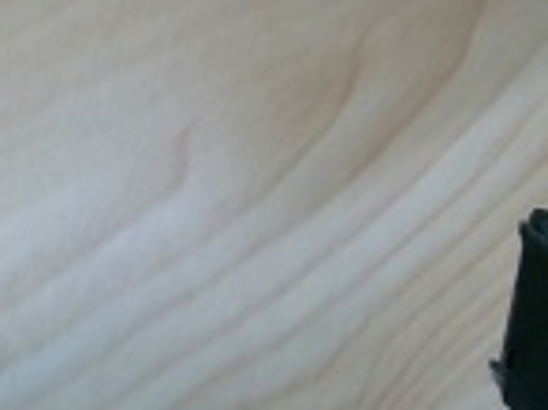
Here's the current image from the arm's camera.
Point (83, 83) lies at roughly 200 mm from the camera.
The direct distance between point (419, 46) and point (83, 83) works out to 85 mm.
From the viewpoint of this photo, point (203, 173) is 191 mm away.
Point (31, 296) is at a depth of 169 mm.
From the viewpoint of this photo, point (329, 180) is 194 mm away.
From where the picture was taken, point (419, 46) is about 218 mm away.
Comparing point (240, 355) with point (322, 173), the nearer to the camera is point (240, 355).
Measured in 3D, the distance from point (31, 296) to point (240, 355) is 47 mm.
